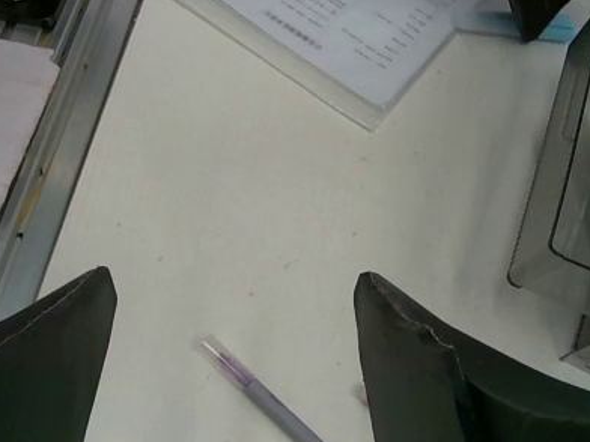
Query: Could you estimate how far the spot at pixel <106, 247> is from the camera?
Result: 389 millimetres
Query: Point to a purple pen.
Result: <276, 411>
